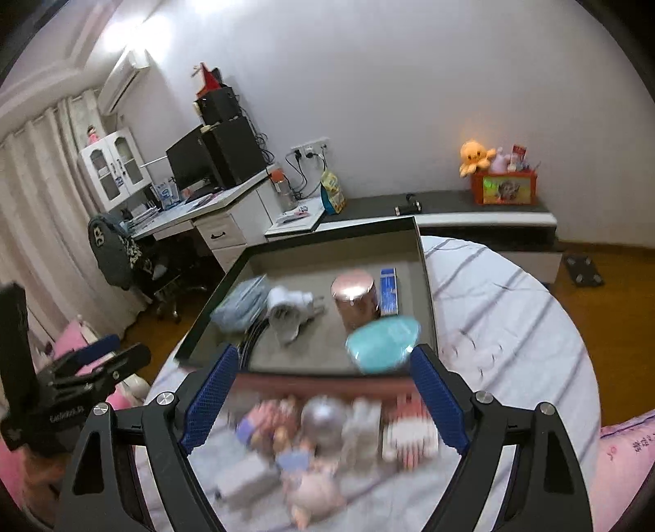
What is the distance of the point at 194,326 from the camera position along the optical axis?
11.52 inches

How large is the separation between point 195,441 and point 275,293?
0.780ft

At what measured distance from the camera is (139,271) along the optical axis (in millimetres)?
1535

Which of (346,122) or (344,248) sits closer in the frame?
(344,248)

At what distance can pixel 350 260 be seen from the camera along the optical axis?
384 millimetres

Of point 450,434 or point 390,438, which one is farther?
point 390,438

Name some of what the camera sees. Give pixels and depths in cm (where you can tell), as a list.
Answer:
- green label (242,303): 31.6 cm
- rose-gold cup (354,297): 25.1 cm
- blue slim box (388,291): 29.0 cm
- dark-rimmed storage box (426,287)

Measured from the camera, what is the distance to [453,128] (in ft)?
3.156

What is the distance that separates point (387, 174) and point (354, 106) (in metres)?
0.416

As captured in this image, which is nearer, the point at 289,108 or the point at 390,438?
the point at 390,438

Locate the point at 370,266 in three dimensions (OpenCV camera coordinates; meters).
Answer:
(0.069, -0.021, 0.362)

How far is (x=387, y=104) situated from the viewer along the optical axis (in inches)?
39.74

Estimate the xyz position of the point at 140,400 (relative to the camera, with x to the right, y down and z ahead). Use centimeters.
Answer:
(-54.6, 35.9, 54.7)

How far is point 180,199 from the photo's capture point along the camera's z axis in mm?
1891

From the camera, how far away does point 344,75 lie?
0.967 meters

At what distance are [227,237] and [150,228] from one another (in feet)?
2.678

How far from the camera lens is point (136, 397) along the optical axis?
53.9 cm

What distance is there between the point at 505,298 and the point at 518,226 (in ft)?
2.853
